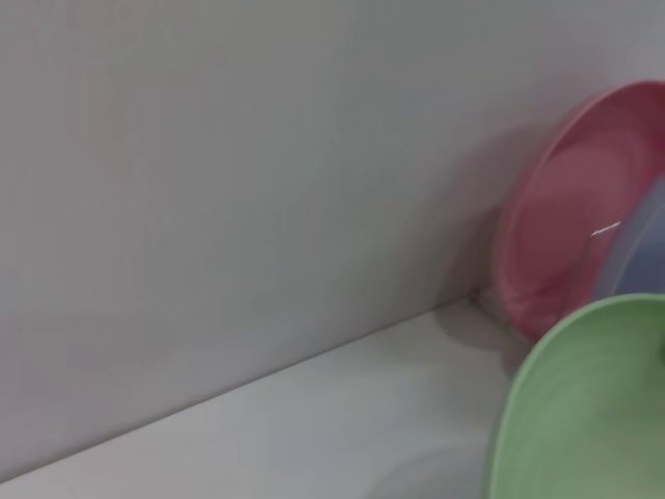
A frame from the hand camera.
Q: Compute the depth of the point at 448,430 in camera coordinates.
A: 18.1 in
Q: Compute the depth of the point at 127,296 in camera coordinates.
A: 14.8 in
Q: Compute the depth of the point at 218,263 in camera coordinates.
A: 15.6 in
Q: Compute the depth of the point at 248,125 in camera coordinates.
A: 13.7 in
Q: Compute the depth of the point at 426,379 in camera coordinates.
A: 19.7 in
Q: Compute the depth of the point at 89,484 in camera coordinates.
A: 16.5 in
